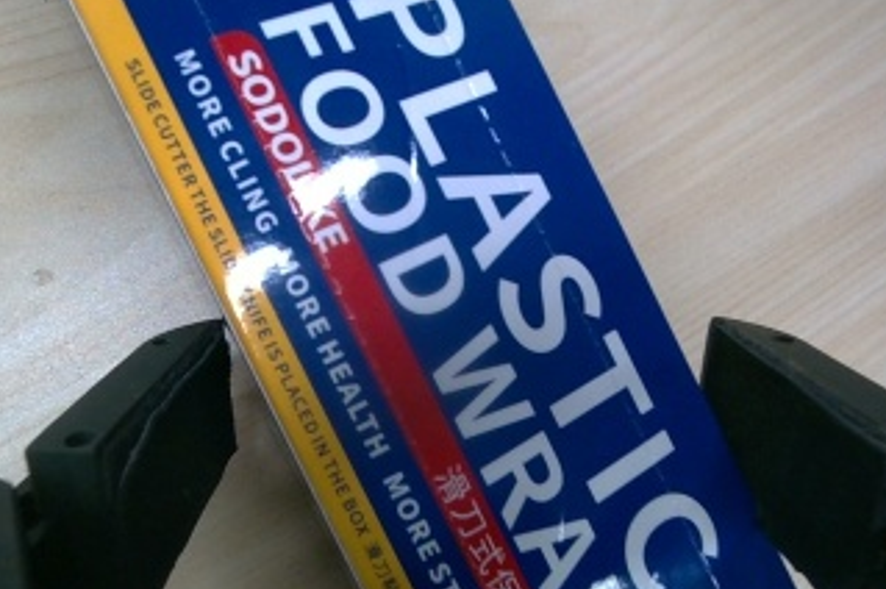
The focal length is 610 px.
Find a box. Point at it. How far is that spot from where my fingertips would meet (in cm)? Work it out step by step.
Where the fingertips would meet: pixel (457, 354), depth ≈ 11.4 cm
Box: pixel (351, 120), depth ≈ 6.4 cm
Ahead = object depth − fingertip depth = 6.4 − 11.4 = -5.0 cm
Right of the fingertips ≈ -1.5 cm
Down from the fingertips ≈ -2.8 cm
Distance = √(ahead² + right² + down²) = √((-5.0)² + (-1.5)² + (-2.8)²) = 5.9 cm
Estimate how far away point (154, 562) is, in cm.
6.8
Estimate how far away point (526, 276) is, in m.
0.07
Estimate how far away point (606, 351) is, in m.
0.08
